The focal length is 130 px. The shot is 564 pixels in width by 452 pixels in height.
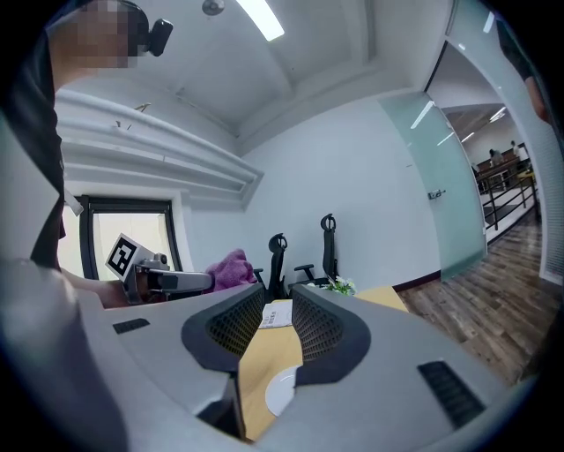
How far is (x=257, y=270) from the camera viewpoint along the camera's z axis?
169.7 cm

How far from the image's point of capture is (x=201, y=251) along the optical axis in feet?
4.206

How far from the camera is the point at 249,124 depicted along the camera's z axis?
2.094 m

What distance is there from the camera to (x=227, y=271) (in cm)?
18.6

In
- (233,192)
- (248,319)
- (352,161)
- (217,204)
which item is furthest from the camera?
(233,192)

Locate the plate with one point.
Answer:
(280, 392)

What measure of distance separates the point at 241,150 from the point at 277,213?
1.363 m

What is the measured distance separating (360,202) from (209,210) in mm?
1810

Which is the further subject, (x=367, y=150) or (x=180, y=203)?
(x=367, y=150)

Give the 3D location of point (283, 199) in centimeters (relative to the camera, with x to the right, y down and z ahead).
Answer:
(4.6, -30.1, 178.0)

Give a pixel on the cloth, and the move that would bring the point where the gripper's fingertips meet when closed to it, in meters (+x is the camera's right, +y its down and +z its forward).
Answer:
(228, 267), offset (-0.071, 0.016, 0.083)

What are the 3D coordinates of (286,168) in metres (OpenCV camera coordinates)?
(0.096, -0.743, 1.755)

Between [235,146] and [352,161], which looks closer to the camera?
[352,161]

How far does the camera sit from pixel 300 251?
5.503 feet

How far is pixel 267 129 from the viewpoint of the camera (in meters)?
1.916

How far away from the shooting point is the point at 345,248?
144.9cm

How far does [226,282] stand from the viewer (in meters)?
0.179

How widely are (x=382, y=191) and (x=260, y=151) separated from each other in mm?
1790

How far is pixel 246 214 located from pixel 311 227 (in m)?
1.044
